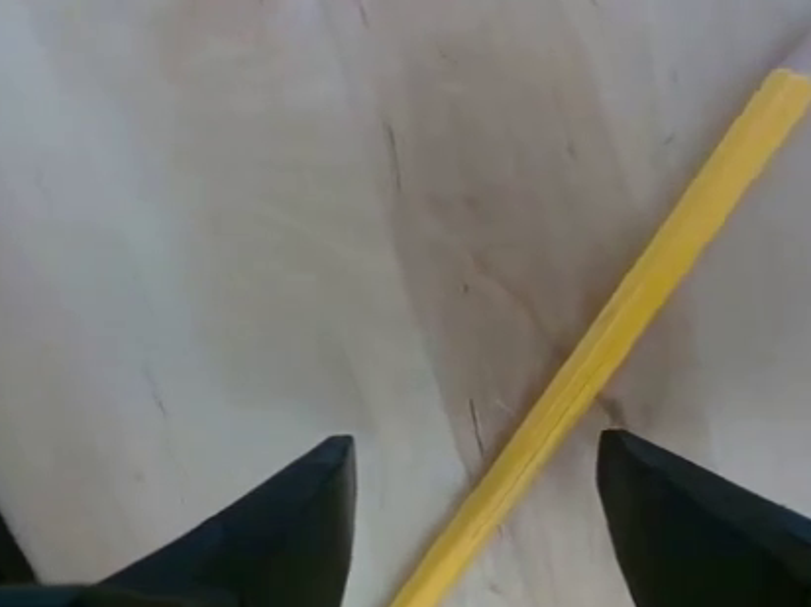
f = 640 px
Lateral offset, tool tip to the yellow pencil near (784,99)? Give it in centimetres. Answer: I'd say 4.4cm right.
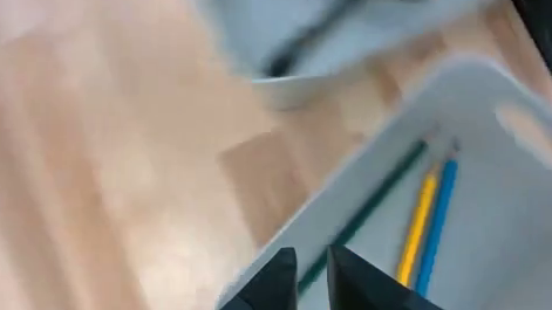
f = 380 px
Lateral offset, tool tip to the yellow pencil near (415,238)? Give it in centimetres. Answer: I'd say 8.2cm right.
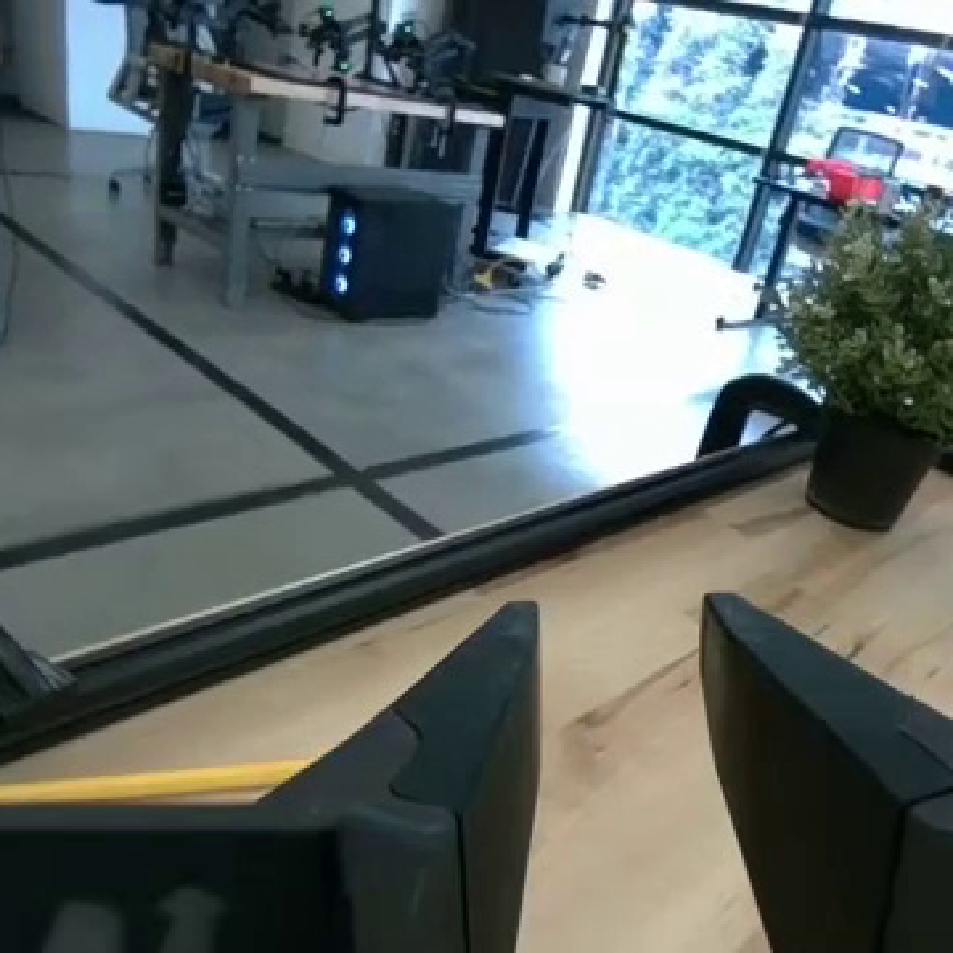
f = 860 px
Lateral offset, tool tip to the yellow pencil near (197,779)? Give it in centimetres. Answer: I'd say 12.4cm left.
